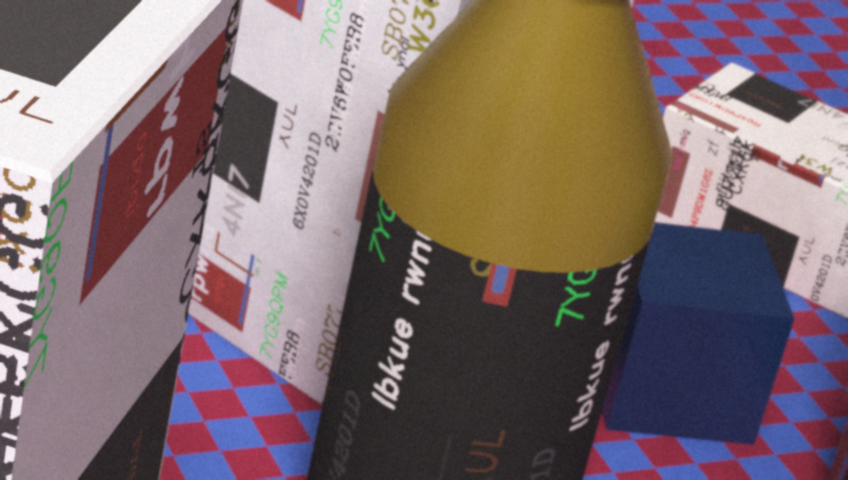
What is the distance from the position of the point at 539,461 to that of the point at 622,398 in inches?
4.17

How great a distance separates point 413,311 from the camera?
536 millimetres

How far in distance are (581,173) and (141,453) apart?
164 millimetres

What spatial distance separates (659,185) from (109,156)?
0.778ft

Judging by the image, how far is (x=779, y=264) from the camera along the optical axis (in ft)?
2.416

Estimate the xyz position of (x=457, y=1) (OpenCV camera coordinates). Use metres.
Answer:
(0.008, -0.054, 0.577)

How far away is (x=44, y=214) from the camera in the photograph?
29.5 cm

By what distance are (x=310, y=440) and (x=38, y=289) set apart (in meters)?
0.335

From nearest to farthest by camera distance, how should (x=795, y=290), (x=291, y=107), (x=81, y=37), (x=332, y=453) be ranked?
(x=81, y=37) < (x=332, y=453) < (x=291, y=107) < (x=795, y=290)

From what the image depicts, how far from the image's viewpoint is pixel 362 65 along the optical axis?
1.973 feet

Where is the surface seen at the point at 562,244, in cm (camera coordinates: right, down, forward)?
(2.8, 0.1, 52.2)

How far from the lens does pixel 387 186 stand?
0.534 meters

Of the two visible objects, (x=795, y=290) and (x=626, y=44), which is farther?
(x=795, y=290)

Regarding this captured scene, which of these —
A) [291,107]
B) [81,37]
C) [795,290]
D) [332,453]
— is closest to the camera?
[81,37]

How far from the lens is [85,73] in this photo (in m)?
0.314

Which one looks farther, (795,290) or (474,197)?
(795,290)

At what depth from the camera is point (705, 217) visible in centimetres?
74.4

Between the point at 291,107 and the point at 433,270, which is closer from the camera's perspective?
the point at 433,270

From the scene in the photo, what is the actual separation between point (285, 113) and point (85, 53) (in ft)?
1.000

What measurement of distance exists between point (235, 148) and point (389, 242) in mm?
112

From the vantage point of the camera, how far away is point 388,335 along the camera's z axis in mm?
543

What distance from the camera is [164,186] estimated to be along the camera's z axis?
1.119 ft

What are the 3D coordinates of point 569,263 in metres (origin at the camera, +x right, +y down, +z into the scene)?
(0.030, 0.005, 0.525)
